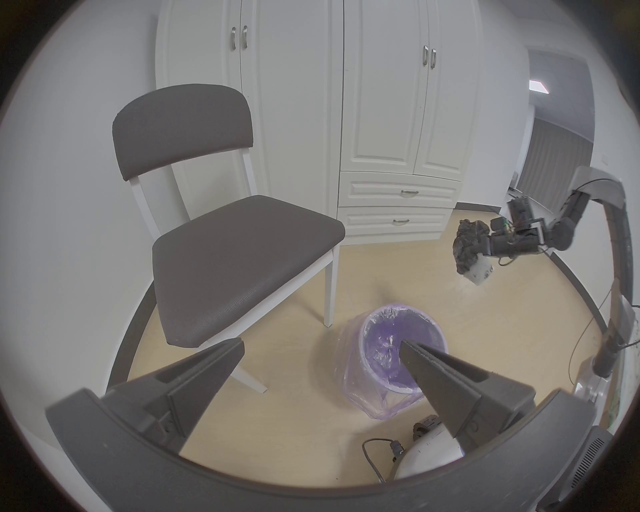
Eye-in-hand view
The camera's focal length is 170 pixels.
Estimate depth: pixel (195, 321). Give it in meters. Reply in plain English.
Pixel (195, 321) sits 0.187 meters from the camera.

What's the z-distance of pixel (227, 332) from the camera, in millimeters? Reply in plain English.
The camera sees pixel (227, 332) at a depth of 243 millimeters.

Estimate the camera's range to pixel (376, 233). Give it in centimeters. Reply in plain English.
Along the camera's viewing axis, pixel (376, 233) is 102.0 centimeters out.

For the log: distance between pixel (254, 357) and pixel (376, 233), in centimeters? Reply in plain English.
From pixel (254, 357) to pixel (376, 233) it is 90.1 centimeters.

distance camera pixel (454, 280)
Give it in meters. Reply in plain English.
The range from the camera to pixel (454, 280) is 0.813 meters.

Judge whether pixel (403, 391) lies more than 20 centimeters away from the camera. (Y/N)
Y.

